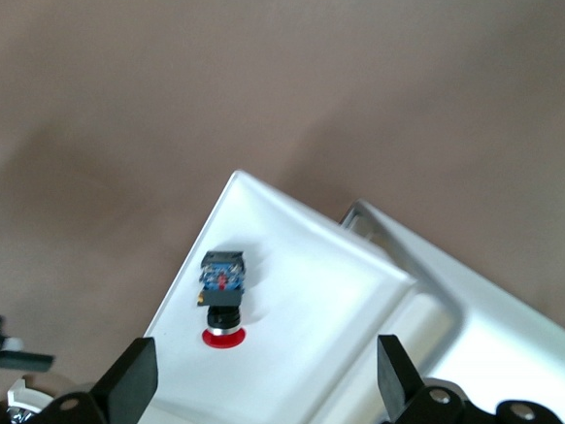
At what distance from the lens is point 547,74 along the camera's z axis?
43.9 cm

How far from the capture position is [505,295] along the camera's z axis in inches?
18.82

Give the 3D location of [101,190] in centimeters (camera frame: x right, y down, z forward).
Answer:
(-22.3, -2.6, 46.7)

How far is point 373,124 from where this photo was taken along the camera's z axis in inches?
17.75

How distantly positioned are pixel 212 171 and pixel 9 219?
0.264m

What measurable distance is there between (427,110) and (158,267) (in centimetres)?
39.4

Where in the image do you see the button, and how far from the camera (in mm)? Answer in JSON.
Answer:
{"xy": [222, 303], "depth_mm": 318}

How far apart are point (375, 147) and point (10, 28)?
432 millimetres

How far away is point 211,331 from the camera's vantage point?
0.330 m

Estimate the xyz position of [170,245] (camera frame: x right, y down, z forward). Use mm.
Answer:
(-145, 44, 490)

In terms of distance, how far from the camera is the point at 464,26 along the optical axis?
421 mm

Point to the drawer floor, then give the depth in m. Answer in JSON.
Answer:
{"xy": [318, 293], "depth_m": 0.348}

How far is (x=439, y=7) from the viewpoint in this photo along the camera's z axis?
41.4cm

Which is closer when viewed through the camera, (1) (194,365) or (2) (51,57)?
(1) (194,365)

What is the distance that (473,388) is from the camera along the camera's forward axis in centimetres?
23.6

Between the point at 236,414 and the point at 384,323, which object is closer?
the point at 384,323

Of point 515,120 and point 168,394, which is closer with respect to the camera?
point 168,394

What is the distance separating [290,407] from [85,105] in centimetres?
40.6

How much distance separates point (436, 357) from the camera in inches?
9.30
